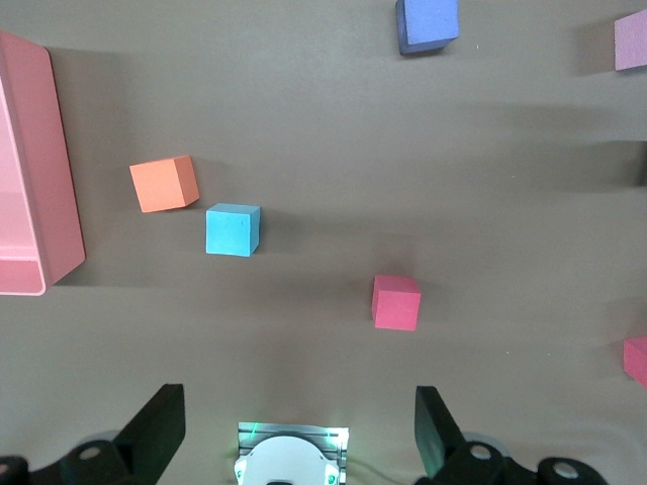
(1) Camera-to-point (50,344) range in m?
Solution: Approx. 0.65 m
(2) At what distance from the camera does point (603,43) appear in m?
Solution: Approx. 0.50 m
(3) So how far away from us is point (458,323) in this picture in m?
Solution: Approx. 0.63 m
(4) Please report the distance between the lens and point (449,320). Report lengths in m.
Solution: Approx. 0.63 m
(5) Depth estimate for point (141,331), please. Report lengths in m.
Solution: Approx. 0.64 m
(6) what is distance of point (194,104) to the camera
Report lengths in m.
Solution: Approx. 0.53 m
